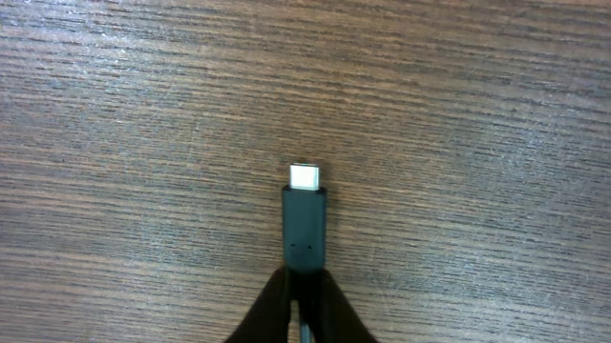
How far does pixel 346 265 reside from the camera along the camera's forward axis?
9.5 centimetres

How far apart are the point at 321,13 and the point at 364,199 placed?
5.0cm

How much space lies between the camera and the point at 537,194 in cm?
8.7

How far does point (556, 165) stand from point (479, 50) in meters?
0.039

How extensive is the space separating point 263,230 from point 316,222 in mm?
17

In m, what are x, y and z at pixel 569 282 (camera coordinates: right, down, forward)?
(0.082, 0.034, 0.094)

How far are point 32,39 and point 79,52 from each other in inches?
0.47

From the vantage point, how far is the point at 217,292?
0.099 m

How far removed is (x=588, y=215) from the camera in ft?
0.288

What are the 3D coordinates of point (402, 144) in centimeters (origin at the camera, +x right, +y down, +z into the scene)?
(2.7, -0.7, 8.4)

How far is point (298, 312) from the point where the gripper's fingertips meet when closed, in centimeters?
1.1

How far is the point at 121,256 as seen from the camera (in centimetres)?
9.6

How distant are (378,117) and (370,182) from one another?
1.8cm

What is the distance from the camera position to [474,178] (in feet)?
0.281

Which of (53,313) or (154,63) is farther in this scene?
(53,313)

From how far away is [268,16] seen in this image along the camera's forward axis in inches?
2.98

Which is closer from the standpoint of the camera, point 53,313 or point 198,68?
point 198,68

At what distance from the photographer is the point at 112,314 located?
0.103 meters

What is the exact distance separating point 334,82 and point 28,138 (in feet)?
0.284

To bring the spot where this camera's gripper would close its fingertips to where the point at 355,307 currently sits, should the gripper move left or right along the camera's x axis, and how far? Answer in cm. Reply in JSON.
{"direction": "right", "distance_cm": 1.7}

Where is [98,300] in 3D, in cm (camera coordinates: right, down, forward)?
(-6.7, 4.3, 10.1)

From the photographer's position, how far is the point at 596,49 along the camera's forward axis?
0.076m

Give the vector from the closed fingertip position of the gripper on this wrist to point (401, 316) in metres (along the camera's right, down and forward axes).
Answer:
(0.032, 0.013, 0.005)
